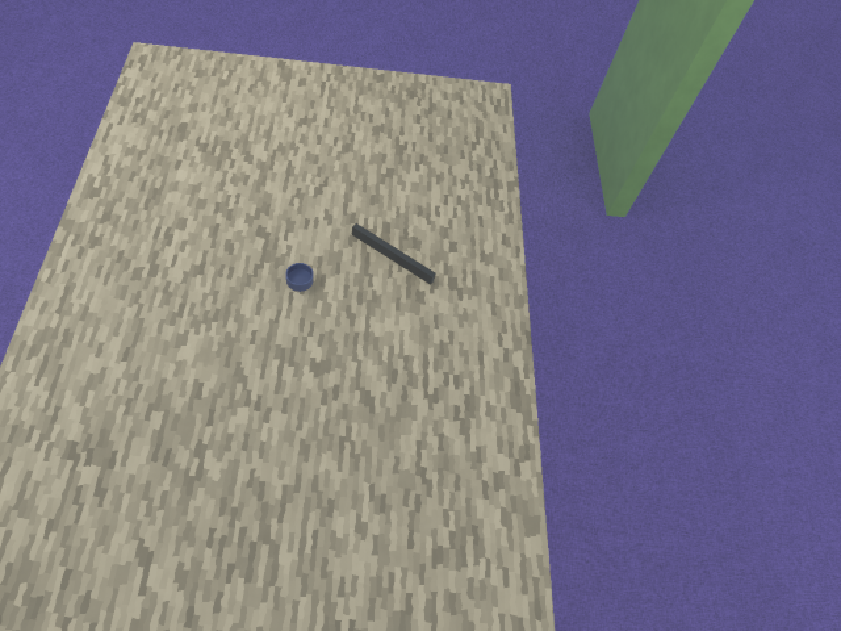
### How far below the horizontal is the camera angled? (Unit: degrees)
56 degrees

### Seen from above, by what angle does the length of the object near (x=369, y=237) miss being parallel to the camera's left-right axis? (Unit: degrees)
34 degrees

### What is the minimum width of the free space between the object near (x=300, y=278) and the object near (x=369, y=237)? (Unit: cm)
11.5cm

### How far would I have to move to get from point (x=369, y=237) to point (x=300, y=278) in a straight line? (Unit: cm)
14.6cm

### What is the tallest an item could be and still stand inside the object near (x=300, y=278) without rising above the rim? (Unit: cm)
1.4cm

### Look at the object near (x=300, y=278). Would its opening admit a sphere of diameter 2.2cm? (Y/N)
Y

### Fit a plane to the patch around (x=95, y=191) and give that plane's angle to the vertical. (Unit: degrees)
90 degrees

